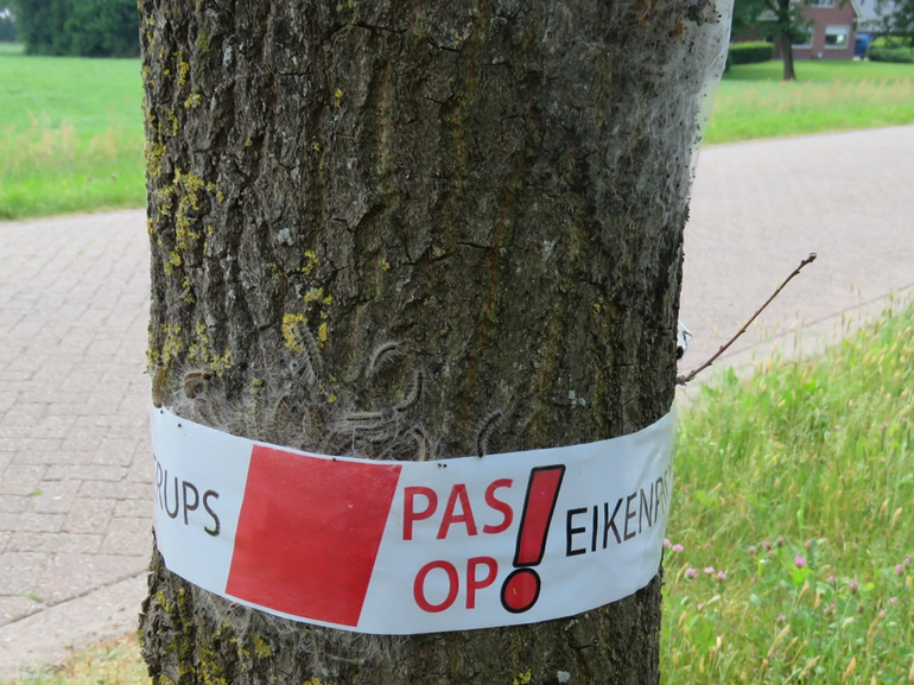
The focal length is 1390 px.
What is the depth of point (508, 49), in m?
0.62
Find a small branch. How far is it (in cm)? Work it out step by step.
Pixel: (746, 324)
Opposite edges: (678, 385), (814, 254)
Span in pixels = √((814 − 678)² + (385 − 254)²) = 189 px
Actual span ≈ 11.1 cm
Distance from the camera = focal length × actual span / span in pixels = 1390 × 11.1 / 189 = 81.6 cm
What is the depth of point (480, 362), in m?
0.66
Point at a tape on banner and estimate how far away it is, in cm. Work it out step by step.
Pixel: (412, 530)
Opposite edges: (156, 522), (661, 533)
Span in pixels = √((661 − 156)² + (533 − 522)²) = 505 px
Actual span ≈ 24.3 cm
Distance from the camera = focal length × actual span / span in pixels = 1390 × 24.3 / 505 = 66.9 cm
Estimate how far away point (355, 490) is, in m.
0.66
